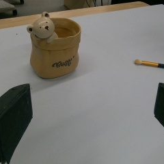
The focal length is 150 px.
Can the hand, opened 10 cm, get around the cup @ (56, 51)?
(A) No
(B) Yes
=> (B)
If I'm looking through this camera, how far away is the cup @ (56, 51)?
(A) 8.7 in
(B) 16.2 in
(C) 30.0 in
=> (A)
